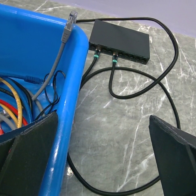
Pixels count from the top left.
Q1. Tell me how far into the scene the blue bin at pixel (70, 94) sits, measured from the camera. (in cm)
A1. 17.0 cm.

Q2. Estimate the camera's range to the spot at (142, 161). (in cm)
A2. It's about 28.2 cm away.

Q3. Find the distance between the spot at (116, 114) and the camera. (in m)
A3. The depth is 0.325 m.

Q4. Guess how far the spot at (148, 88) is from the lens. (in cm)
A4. Depth: 25.5 cm.

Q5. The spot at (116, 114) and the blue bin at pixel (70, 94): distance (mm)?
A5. It comes to 172 mm.

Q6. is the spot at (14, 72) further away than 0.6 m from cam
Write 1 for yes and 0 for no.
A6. 0

